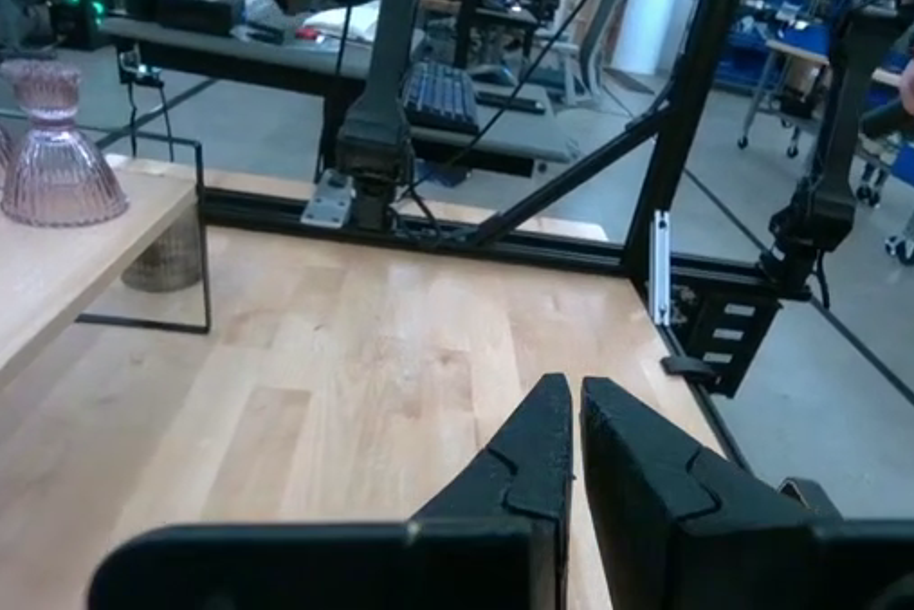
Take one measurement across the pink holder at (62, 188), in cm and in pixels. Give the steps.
True size ≈ 10.0 cm
Edge pixels: (63, 226), (65, 66)
Apparent size = √((65 - 63)² + (226 - 66)²) = 160 px
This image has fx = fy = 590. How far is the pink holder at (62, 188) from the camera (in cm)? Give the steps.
Distance from the camera = focal length · true size / apparent size = 590 · 10.0 / 160 = 36.9 cm
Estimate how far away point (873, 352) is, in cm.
267.5
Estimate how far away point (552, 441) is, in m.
0.08
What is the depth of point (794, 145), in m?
5.33
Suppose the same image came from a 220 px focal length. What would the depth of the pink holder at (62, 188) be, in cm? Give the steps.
Distance from the camera = focal length · true size / apparent size = 220 · 10.0 / 160 = 13.8 cm
